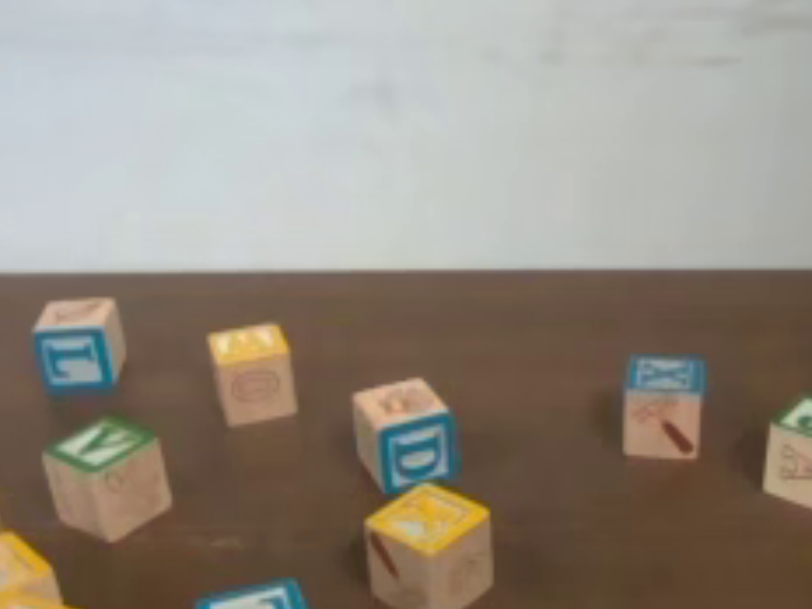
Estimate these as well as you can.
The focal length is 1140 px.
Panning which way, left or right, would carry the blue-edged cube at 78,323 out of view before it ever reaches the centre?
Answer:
right
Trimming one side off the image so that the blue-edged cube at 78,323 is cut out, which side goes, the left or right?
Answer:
left
